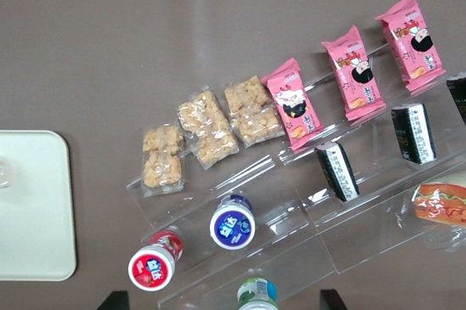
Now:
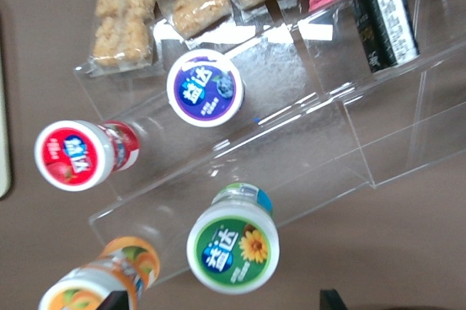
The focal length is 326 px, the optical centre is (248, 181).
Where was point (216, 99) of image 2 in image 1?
[239, 234]
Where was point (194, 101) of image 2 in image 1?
[226, 236]
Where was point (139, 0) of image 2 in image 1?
[173, 141]
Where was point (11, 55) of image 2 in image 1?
[77, 174]
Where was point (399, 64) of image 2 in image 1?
[348, 200]
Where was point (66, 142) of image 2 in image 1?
[148, 262]
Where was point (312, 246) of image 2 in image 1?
[303, 297]
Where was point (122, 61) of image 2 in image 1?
[165, 186]
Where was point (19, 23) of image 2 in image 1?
[84, 152]
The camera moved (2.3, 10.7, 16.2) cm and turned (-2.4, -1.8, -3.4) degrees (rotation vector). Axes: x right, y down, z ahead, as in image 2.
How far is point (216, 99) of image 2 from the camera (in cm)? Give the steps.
Match in image 1: (239, 234)
Lens distortion: small
With the camera's turn undone = (239, 234) rotated by (2.4, 1.8, 3.4) degrees = (247, 220)
Disparity in y = 220 − 99 = 121 px
Pixels from centre = 220 − 181 = 39 px
Depth = (focal length × move down − pixels from centre × move ahead) ÷ disparity = (326 × 10.7 − 39 × 16.2) ÷ 121 = (3488.2 − 631.8) ÷ 121 = 2856.4 ÷ 121 = 23.6 cm
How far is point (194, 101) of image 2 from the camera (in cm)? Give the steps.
Match in image 1: (226, 236)
Lens distortion: small
With the camera's turn undone = (226, 236) rotated by (2.4, 1.8, 3.4) degrees = (234, 221)
Disparity in y = 221 − 101 = 120 px
Pixels from centre = 221 − 181 = 40 px
Depth = (focal length × move down − pixels from centre × move ahead) ÷ disparity = (326 × 10.7 − 40 × 16.2) ÷ 120 = (3488.2 − 648) ÷ 120 = 2840.2 ÷ 120 = 23.7 cm
